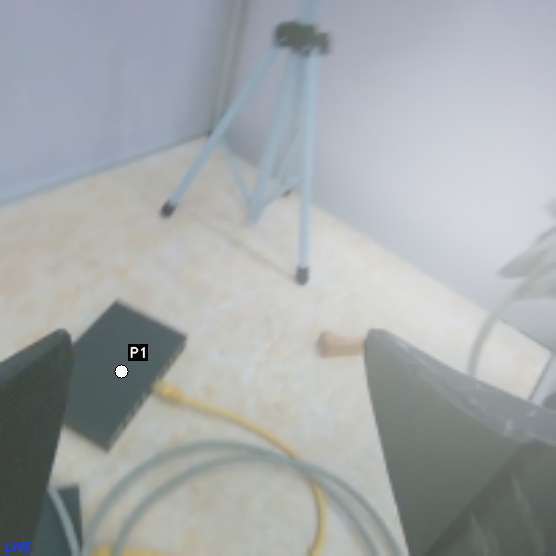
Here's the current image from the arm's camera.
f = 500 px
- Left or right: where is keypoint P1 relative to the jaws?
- Left
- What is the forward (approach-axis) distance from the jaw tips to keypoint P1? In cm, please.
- 18.7cm
